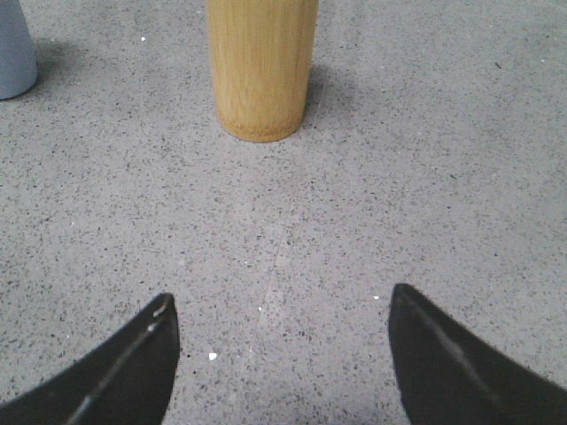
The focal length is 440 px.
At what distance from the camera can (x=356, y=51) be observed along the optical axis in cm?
45.8

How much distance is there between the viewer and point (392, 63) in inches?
17.71

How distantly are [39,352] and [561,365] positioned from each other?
12.43 inches

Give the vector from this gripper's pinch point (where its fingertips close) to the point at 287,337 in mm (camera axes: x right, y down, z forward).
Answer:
(1, 52, 155)

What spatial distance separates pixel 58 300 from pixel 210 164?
0.145m

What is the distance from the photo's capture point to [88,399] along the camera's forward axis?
6.8 centimetres

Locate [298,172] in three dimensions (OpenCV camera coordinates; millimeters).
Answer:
(14, -24, 353)

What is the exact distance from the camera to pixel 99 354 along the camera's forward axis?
0.083 metres

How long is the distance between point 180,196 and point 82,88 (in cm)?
15.4

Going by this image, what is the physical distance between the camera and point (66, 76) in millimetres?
403

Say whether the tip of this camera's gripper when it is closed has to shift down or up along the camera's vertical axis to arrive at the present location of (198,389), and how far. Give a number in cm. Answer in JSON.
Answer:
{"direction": "down", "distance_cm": 7.5}

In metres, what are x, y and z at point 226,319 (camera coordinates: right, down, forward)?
(-0.034, 0.074, 0.276)

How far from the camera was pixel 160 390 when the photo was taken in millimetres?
96

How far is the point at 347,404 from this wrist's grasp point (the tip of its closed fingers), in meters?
0.162

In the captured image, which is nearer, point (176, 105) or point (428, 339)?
point (428, 339)

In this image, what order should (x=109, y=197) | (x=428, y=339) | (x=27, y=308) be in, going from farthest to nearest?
(x=109, y=197) → (x=27, y=308) → (x=428, y=339)

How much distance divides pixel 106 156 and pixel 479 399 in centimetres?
33.6

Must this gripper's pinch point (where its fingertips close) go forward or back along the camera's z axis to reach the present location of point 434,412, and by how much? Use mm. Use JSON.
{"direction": "back", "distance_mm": 29}

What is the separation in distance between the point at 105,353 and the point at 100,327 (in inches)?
8.11

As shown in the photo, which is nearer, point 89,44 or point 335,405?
point 335,405

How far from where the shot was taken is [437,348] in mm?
84

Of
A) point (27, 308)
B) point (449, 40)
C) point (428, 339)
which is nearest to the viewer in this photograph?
point (428, 339)

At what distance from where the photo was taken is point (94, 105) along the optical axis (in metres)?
0.382

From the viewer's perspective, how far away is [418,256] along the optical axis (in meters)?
0.314

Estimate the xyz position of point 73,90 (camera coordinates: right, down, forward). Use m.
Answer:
(-0.184, -0.099, 0.392)

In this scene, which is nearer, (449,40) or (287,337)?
(287,337)

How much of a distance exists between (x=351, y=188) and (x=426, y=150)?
0.272ft
